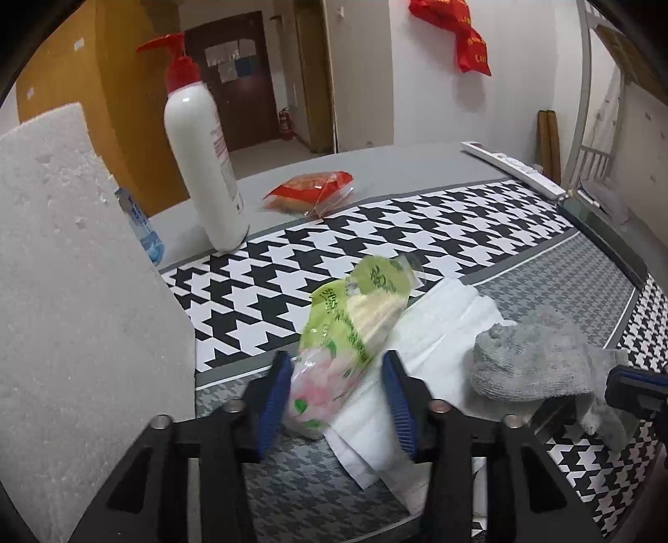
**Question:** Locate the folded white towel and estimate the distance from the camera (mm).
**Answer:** column 438, row 330, 134mm

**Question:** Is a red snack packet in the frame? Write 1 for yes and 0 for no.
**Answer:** 1

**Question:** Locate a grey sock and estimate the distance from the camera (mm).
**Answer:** column 530, row 359, 90mm

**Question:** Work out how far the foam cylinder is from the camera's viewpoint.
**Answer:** No foam cylinder in this image

